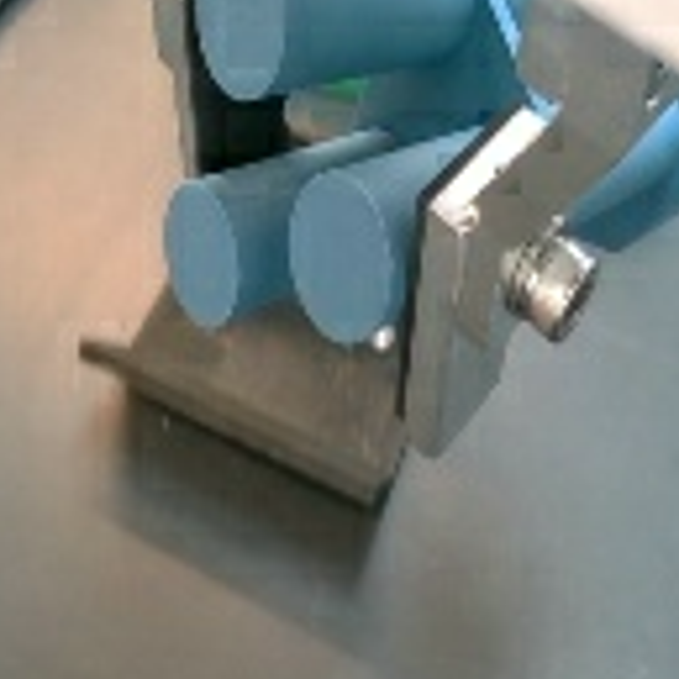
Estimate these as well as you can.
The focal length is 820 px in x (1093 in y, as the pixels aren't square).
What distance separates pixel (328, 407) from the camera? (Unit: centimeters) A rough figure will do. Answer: 34 centimeters.
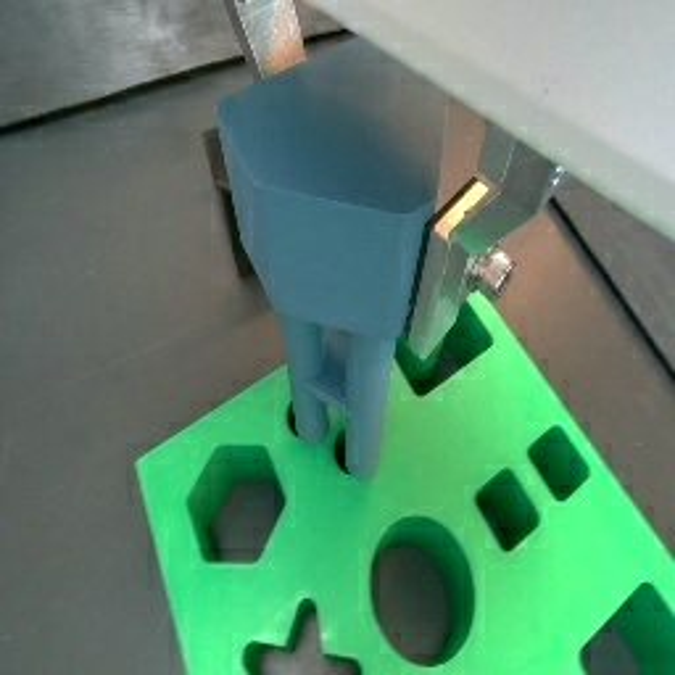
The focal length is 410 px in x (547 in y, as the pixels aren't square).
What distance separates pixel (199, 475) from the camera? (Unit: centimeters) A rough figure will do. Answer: 23 centimeters.
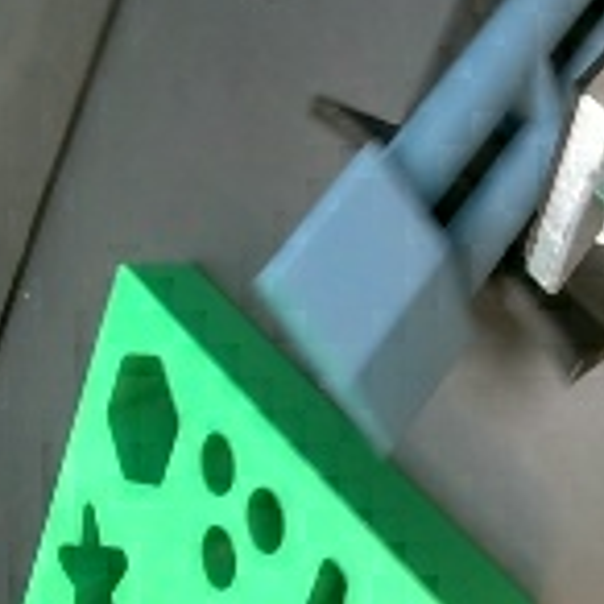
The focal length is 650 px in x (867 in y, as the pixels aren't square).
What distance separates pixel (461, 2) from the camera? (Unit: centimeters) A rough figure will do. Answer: 28 centimeters.
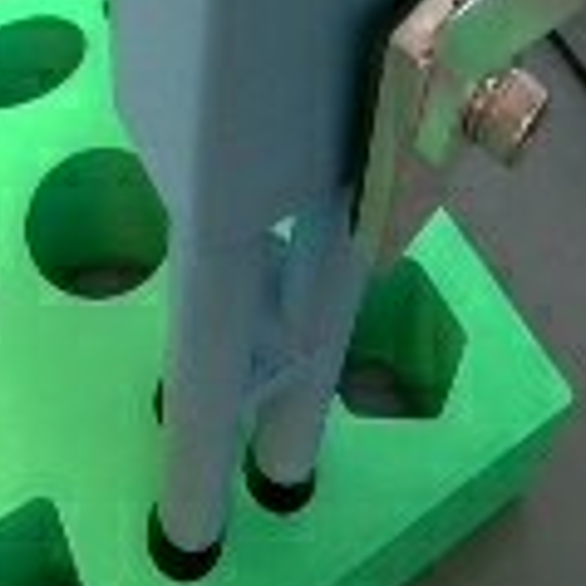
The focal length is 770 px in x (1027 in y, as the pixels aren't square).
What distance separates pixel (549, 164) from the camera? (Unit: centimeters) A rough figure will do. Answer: 37 centimeters.
